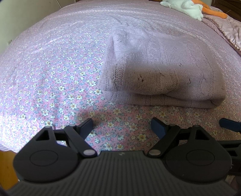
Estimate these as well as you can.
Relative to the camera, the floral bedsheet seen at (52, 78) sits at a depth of 204mm.
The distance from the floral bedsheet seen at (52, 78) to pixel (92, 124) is 149mm.
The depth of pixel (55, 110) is 162mm.
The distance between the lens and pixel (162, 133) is 99mm.
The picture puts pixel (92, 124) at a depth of 131mm.
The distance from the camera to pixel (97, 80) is 201mm.
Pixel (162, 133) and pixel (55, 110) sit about 162mm from each other.
